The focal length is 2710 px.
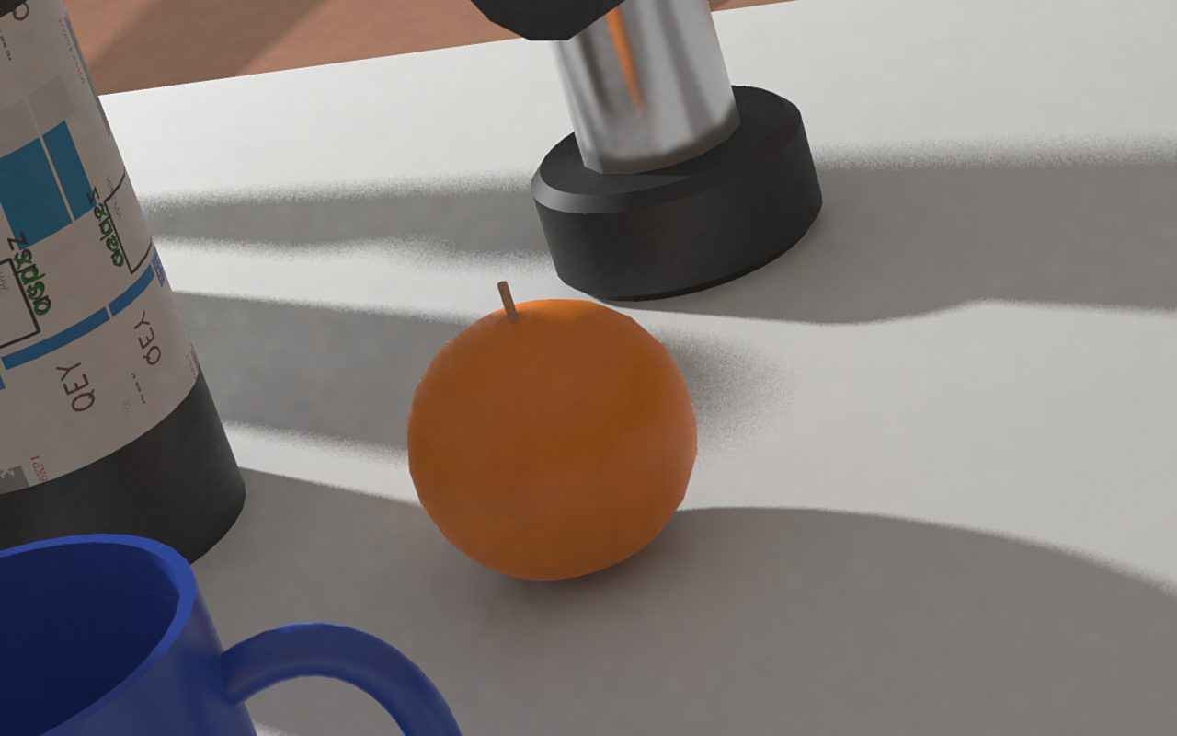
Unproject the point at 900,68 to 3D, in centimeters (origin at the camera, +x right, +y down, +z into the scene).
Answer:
(10.5, -10.0, 90.8)

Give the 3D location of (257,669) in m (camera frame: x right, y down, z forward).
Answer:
(-0.060, 0.054, 0.488)

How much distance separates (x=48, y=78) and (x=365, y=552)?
145mm

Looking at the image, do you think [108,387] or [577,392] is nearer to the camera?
[577,392]

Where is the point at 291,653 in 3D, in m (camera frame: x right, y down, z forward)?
(-0.053, 0.052, 0.488)

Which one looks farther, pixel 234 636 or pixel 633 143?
pixel 633 143

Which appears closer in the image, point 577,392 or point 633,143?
point 577,392

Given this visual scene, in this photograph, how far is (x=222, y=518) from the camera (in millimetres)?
732

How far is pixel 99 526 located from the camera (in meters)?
0.705

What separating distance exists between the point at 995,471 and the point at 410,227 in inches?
12.11

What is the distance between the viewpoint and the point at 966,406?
68.1 cm

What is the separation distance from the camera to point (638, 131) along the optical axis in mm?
784

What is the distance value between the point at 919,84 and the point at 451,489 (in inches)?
12.57

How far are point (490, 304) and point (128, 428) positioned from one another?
15.5cm

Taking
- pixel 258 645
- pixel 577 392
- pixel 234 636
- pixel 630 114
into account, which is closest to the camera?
pixel 258 645

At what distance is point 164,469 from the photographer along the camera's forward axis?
0.713m

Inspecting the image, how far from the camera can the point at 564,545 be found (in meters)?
0.629

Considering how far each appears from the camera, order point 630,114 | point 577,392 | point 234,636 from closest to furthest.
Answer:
1. point 577,392
2. point 234,636
3. point 630,114

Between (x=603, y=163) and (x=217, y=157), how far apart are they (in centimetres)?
27.3

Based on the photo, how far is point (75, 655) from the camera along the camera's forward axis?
532 mm

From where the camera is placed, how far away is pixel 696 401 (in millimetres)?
726

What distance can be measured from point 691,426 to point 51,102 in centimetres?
18.1

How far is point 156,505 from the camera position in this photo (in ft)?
2.337
